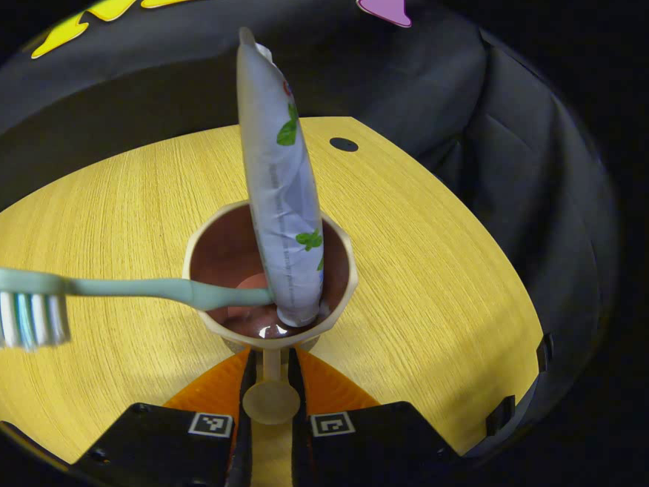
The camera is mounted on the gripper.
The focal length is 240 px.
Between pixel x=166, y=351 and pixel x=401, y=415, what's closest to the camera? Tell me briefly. For pixel x=166, y=351 versus pixel x=401, y=415, closer to the camera is pixel x=401, y=415.
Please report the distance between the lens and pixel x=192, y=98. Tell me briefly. Measured from the camera, pixel x=192, y=98 is 34.7 centimeters away.
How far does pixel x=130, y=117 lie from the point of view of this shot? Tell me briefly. The camera is separated from pixel x=130, y=117 by 29.4 centimeters.
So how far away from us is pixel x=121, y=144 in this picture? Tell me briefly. From the viewpoint of this photo, pixel x=121, y=144 is 32.8 centimeters away.
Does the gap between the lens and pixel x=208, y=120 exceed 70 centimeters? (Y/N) N
